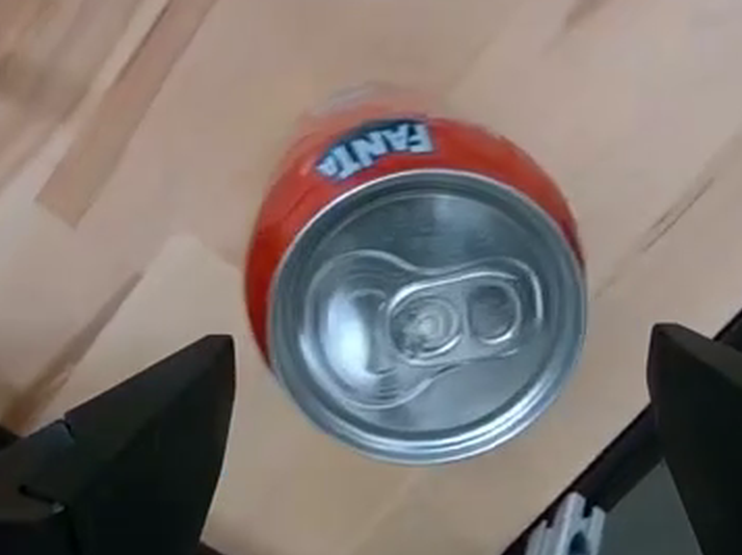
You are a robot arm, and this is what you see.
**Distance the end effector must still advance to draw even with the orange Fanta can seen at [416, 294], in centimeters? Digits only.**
0.6

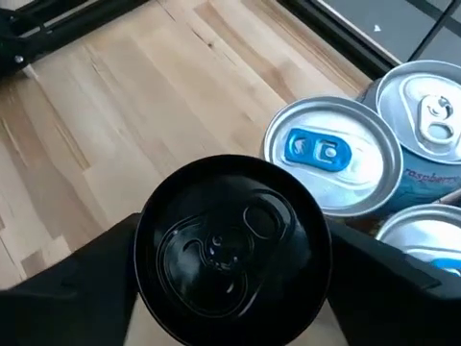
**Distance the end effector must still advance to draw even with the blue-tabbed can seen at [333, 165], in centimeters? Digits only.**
1.5

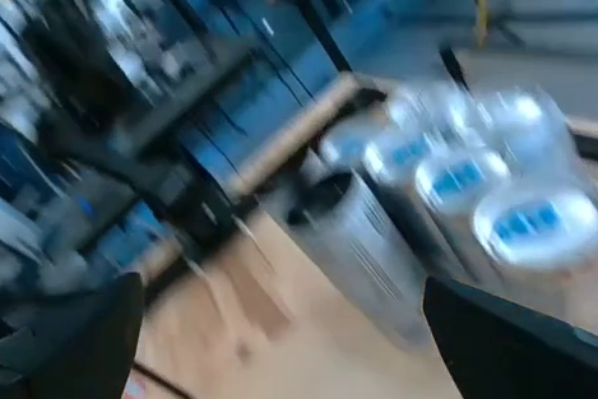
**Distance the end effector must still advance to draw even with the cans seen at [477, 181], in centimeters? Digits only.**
11.9

